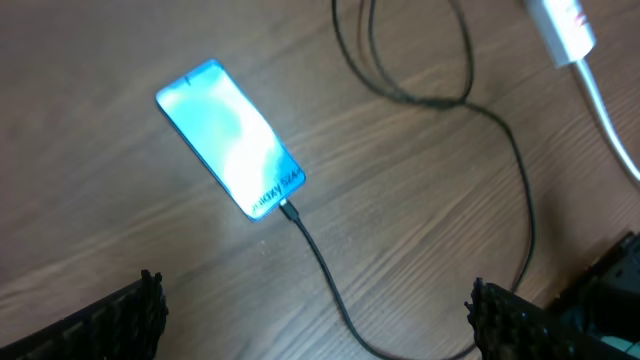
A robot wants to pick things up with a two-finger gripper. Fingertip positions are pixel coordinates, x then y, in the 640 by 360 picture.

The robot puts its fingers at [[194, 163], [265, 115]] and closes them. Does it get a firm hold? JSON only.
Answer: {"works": true}

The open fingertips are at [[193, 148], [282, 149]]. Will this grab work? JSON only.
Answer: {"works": false, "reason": "too_narrow"}

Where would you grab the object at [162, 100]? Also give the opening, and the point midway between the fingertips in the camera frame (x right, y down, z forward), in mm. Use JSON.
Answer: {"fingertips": [[206, 179], [277, 129]], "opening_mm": 90, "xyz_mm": [-81, -28, 339]}

